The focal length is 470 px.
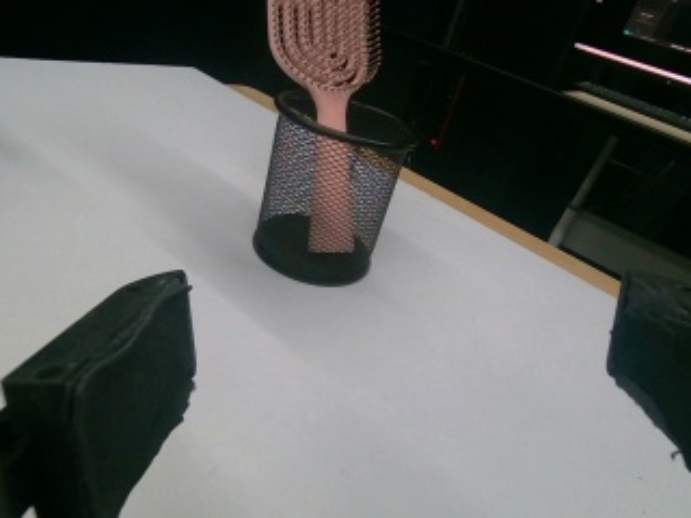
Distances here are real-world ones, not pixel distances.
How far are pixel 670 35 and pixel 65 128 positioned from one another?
5.123 ft

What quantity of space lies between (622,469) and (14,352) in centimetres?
29.0

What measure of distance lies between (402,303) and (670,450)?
172mm

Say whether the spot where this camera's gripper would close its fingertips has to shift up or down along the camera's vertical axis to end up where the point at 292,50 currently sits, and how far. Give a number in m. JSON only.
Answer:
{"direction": "up", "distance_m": 0.138}

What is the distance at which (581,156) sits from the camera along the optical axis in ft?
5.090

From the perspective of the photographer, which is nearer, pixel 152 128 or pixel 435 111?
pixel 152 128

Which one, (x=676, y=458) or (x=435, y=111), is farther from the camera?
(x=435, y=111)

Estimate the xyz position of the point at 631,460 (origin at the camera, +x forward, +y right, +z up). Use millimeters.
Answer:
(239, 150, -106)

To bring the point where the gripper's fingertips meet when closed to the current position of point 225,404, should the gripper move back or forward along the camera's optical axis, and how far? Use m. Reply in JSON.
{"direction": "forward", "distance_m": 0.094}

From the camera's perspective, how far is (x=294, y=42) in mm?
297

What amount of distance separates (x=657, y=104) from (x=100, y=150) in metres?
1.553

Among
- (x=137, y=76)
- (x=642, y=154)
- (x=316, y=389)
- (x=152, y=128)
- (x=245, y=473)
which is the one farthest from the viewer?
(x=642, y=154)

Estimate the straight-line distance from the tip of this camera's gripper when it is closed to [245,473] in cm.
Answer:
11.5

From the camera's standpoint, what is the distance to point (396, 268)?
343 millimetres

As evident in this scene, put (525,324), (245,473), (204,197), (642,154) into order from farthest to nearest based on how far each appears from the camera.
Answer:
(642,154) → (204,197) → (525,324) → (245,473)

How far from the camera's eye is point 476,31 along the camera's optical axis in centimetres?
164.5

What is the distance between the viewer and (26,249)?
25.6 cm

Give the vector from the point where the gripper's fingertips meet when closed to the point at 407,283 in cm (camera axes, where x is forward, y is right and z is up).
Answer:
(21.8, 3.1, -1.1)

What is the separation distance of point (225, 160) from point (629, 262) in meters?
1.573

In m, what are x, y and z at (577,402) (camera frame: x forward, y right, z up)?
(0.268, 0.136, -0.084)

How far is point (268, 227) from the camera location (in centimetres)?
29.7

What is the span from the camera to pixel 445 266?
36.9cm

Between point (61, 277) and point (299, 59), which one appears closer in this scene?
point (61, 277)

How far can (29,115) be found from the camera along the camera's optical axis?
0.391m

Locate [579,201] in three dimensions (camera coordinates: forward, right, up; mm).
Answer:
(1561, 796, 194)

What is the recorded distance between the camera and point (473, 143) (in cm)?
182.7

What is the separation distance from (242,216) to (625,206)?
162.4 centimetres
